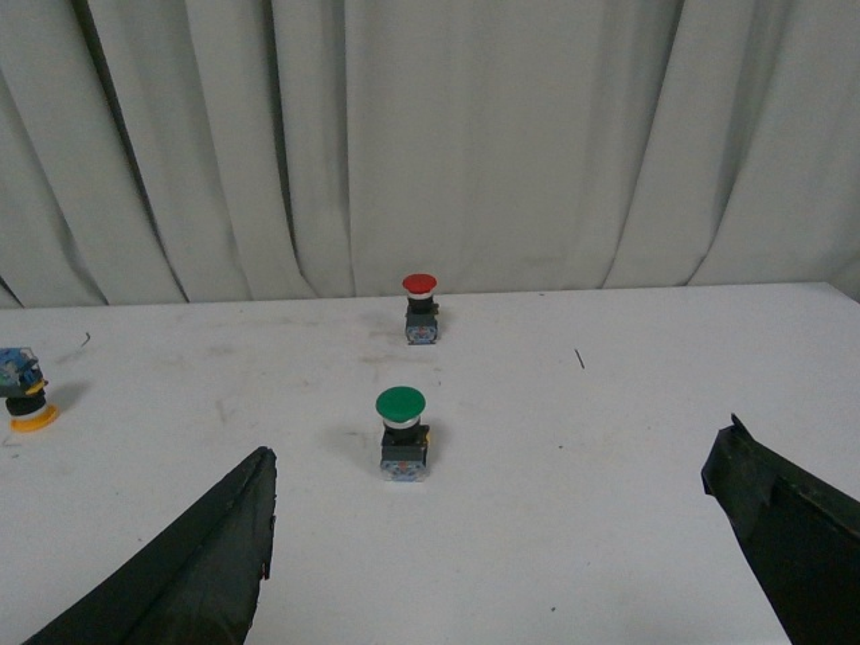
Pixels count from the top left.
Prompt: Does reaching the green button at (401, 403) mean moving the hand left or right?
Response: My answer: left.

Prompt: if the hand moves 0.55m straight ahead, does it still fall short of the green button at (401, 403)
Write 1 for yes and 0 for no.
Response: 0

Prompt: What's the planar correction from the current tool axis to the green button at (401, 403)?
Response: You'd move 0.032m to the left and 0.190m down.

